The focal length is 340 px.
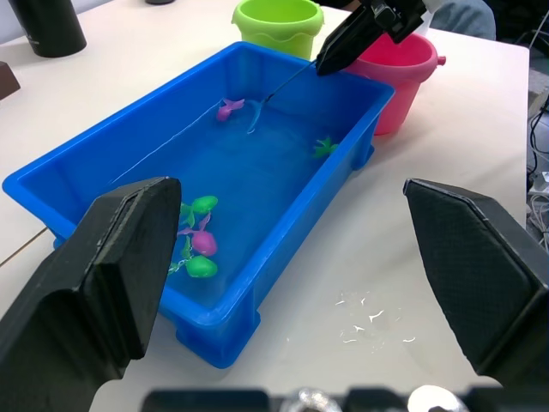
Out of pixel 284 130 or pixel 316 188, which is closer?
pixel 316 188

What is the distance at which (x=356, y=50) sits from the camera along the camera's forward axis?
33.0cm

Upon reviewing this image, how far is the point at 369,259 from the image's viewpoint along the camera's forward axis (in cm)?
29.6

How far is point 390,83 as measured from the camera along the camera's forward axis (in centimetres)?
35.7

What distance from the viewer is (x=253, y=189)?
0.332 metres

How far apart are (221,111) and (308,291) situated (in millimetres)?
231

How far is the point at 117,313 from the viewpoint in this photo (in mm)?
62

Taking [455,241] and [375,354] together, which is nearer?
[455,241]

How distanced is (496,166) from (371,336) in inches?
11.04

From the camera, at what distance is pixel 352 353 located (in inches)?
9.46

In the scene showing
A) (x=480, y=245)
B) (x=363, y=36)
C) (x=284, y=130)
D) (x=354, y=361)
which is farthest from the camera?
(x=284, y=130)

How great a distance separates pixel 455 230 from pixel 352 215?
25.6cm

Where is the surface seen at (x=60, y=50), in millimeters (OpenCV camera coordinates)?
(-342, -234, 545)

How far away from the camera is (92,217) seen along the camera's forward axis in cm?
6.6

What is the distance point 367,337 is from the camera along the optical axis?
249 mm

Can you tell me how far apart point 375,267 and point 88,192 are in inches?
9.94

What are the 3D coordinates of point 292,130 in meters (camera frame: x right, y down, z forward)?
(0.022, -0.079, 0.405)

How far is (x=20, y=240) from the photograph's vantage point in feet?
0.923

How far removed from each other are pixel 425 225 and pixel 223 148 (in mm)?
307

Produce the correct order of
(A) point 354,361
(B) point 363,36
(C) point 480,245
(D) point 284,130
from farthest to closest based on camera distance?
1. (D) point 284,130
2. (B) point 363,36
3. (A) point 354,361
4. (C) point 480,245

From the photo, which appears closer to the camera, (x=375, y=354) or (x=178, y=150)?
(x=375, y=354)

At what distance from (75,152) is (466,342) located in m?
0.283

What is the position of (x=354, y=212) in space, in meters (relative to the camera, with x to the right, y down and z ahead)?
(0.080, 0.015, 0.332)
